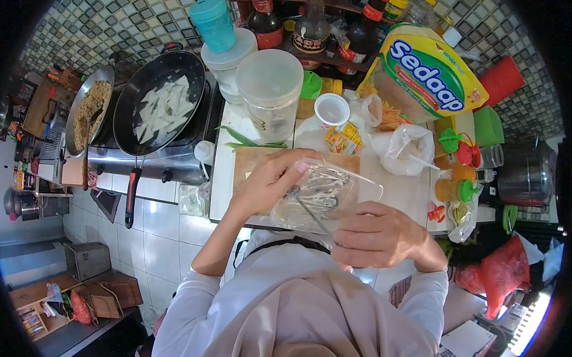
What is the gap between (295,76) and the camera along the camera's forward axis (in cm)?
22.1

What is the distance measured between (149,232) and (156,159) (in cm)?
119.0

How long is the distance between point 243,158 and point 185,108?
0.927 feet

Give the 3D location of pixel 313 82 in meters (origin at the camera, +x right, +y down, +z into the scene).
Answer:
(0.053, -0.179, 0.320)

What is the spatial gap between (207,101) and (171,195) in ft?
1.195

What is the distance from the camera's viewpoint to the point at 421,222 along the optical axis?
421 mm

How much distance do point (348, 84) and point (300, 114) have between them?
0.188 m

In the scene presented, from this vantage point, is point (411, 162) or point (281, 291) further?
point (411, 162)

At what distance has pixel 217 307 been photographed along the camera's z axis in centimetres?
17.8

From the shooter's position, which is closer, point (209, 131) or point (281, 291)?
point (281, 291)

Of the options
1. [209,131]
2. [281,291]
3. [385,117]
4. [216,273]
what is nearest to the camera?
[281,291]

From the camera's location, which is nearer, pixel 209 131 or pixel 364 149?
pixel 364 149

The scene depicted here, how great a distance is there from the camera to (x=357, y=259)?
16.2cm

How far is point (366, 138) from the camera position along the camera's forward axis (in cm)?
43.2

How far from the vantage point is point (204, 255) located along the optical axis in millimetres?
291

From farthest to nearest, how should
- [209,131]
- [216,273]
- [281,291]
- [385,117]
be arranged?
1. [209,131]
2. [385,117]
3. [216,273]
4. [281,291]

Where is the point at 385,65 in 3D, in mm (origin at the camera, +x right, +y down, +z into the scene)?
(184, -209, 268)

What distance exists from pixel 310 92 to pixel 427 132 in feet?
0.863

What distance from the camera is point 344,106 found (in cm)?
35.5

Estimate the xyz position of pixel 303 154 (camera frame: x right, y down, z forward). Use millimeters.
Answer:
(24, -32, 257)

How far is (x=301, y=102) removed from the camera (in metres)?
0.383

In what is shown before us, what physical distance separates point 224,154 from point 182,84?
30.6cm

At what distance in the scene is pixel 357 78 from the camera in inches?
17.24
